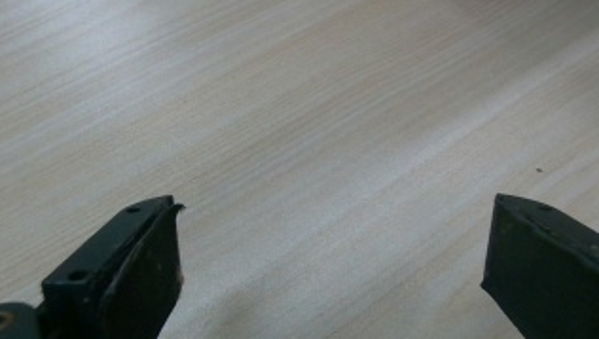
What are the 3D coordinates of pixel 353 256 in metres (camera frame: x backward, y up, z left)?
(-0.119, -0.026, -0.016)

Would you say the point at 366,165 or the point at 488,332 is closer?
the point at 488,332

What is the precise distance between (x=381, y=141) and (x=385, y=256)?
4.3 cm

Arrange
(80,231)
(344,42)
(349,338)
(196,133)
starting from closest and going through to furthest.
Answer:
(349,338), (80,231), (196,133), (344,42)

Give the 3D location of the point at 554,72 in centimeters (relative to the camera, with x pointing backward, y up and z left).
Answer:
(-16.0, 3.7, -9.9)

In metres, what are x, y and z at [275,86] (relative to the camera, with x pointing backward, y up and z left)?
(-0.160, 0.032, 0.009)

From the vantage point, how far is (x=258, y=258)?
0.119 m

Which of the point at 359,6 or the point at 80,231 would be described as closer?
the point at 80,231

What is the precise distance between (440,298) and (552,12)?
0.468ft

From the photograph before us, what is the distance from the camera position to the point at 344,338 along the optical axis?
107mm

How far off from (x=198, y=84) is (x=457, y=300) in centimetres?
12.0

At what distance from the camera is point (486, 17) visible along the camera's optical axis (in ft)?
0.588

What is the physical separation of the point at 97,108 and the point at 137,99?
1.5 cm

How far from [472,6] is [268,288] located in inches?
6.02

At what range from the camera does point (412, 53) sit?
0.551ft

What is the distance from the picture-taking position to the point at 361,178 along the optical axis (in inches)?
5.28

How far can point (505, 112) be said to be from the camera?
0.489 ft

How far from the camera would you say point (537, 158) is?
5.43 inches

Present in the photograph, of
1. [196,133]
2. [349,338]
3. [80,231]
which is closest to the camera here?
[349,338]

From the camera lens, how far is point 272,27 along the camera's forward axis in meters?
0.179

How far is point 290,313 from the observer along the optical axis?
110mm
